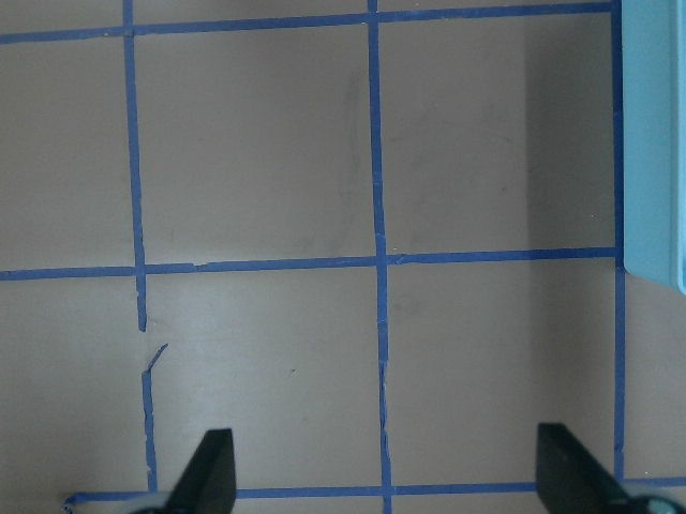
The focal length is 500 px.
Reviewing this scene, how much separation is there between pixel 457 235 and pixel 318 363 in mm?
194

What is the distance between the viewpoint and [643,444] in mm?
510

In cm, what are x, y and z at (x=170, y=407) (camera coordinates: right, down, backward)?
(-18.8, 16.2, -52.0)

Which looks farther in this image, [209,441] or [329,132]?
[329,132]

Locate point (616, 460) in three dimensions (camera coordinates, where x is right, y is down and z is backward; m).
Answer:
(0.278, 0.216, -0.513)

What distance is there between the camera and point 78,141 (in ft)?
1.66

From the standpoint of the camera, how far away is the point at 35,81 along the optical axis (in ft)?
1.65

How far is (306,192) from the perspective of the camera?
1.648ft

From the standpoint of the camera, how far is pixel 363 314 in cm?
50.9

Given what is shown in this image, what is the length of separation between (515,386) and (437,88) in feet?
1.03

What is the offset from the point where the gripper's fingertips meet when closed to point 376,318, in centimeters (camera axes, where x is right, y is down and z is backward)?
(1.7, 0.7, -34.9)

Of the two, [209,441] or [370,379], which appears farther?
[370,379]

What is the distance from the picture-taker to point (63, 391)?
1.711 ft

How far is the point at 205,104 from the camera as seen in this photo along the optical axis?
0.50 m

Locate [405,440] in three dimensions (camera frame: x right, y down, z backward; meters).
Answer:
(0.058, 0.195, -0.516)

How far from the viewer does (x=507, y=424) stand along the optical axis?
0.51 meters

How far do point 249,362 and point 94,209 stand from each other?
224 mm

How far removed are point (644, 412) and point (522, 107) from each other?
0.34m

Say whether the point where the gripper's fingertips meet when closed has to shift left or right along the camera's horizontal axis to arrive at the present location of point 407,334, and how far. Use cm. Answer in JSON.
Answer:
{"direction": "right", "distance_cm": 4.9}

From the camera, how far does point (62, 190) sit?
508mm

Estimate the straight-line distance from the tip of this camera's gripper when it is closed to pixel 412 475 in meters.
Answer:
0.40

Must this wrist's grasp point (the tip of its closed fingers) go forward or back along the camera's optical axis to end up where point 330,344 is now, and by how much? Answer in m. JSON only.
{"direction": "forward", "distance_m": 0.352}

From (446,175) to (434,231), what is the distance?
0.191ft

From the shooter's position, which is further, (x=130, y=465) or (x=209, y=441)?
(x=130, y=465)

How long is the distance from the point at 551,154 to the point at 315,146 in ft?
0.77
